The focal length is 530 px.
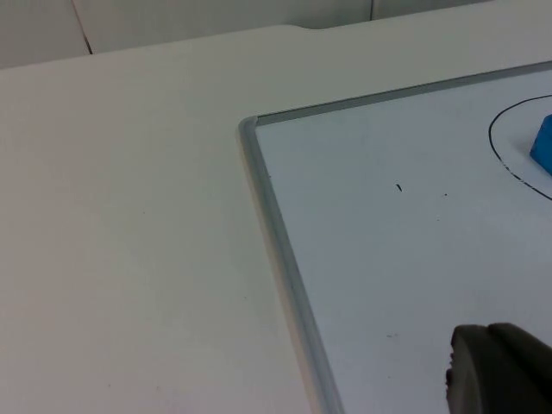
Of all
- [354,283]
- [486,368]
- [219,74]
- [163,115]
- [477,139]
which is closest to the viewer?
[486,368]

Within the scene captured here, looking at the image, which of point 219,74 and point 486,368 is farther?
point 219,74

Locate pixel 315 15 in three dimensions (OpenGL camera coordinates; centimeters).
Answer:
(5.2, 29.5, -78.4)

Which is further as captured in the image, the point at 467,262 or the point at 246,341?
the point at 467,262

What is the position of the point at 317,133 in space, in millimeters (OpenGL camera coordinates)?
(42, 92, -584)

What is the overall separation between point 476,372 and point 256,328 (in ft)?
1.127

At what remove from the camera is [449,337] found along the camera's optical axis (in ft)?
1.369

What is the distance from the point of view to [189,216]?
51.4 cm

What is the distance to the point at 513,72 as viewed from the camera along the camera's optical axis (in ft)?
2.087

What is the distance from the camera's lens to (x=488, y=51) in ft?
2.197

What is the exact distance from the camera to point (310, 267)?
0.466 metres

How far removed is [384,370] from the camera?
402 mm

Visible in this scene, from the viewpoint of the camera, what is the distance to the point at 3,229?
1.682ft

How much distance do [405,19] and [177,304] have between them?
0.516 meters

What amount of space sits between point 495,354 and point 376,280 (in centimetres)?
35.7

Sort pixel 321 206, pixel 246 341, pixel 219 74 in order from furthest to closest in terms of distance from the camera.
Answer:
1. pixel 219 74
2. pixel 321 206
3. pixel 246 341

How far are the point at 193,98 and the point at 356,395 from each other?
0.400 m

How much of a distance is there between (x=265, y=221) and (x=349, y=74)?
254mm

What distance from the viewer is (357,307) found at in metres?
0.438

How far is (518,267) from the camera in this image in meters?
0.456

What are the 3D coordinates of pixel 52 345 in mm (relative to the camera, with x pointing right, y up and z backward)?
(-183, -104, -430)

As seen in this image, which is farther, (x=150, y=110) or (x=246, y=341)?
(x=150, y=110)

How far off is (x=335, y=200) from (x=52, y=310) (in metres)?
0.273
